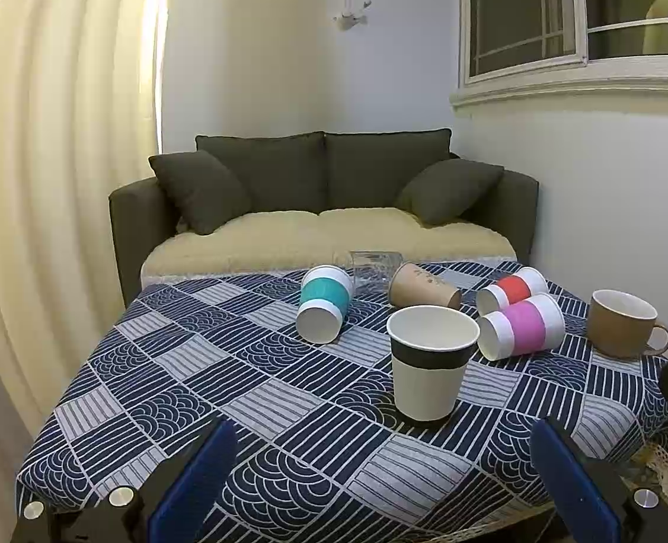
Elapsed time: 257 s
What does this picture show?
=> Several cups, some upright and some lying on their sides, are on a table with a navy and white patterned cloth, with a dark sofa behind it.
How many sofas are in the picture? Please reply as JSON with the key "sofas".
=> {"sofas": 1}
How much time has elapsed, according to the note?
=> The elapsed time is 257 seconds.
Would you say the mug at (621, 322) or the red cup at (513, 288) is farther from the camera?
=> The red cup
depth check: the banded cup at (431, 361) vs the brown cup at (424, 286), which is farther
=> The brown cup
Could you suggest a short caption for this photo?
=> Cups on a patterned tablecloth
distance from camera to the teal cup at (325, 302)?
=> 43.1 cm
